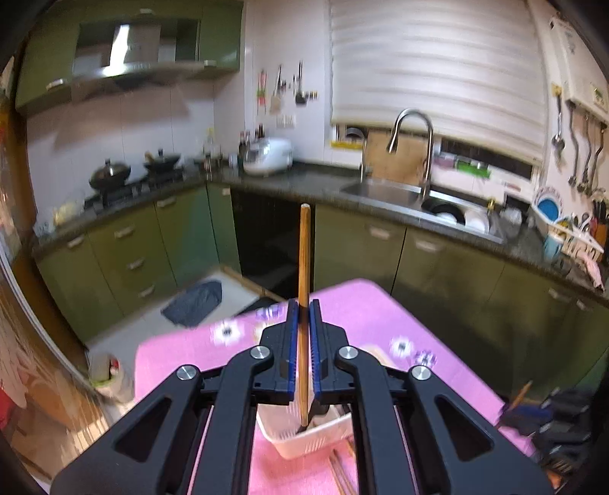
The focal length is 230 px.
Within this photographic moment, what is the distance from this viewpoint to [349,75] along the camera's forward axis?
46.51 inches

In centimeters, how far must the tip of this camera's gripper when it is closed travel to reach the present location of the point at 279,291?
135.0

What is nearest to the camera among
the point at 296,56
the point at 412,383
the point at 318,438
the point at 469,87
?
the point at 412,383

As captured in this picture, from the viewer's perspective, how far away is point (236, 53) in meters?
1.334

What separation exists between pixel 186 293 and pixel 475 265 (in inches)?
69.23

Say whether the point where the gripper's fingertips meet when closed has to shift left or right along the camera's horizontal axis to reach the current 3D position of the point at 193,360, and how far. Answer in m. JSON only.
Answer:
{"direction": "left", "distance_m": 0.206}

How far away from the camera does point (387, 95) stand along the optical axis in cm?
111.5

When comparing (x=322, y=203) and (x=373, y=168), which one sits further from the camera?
(x=373, y=168)

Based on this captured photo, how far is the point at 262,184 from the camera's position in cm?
118.2

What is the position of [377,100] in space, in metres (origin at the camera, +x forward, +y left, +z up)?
(1.167, -0.455, 0.911)

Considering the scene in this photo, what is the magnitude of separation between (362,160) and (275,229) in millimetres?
635

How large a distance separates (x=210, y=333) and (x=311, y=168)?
1337mm

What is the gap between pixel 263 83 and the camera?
1.478 m

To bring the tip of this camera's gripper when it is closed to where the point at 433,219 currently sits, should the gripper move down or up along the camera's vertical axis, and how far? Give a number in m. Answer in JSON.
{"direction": "up", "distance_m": 0.145}

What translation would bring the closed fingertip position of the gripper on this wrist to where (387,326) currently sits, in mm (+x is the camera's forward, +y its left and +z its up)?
(325, -180, -128)

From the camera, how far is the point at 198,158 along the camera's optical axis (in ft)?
5.483

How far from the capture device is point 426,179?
100.8 centimetres

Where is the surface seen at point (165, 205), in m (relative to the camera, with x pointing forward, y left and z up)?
(1.256, 0.850, 0.275)

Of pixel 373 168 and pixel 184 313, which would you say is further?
pixel 184 313

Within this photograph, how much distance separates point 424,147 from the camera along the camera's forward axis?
42.34 inches

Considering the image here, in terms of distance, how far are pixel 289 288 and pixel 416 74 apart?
149.8 cm

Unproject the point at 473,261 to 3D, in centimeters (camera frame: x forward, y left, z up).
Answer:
(65.9, -59.7, -4.0)

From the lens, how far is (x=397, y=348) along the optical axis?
40.2 cm

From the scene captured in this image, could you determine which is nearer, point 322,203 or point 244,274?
point 322,203

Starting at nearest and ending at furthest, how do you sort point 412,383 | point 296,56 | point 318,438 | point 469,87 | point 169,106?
1. point 412,383
2. point 318,438
3. point 469,87
4. point 296,56
5. point 169,106

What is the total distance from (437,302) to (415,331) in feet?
1.560

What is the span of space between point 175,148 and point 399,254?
1865 mm
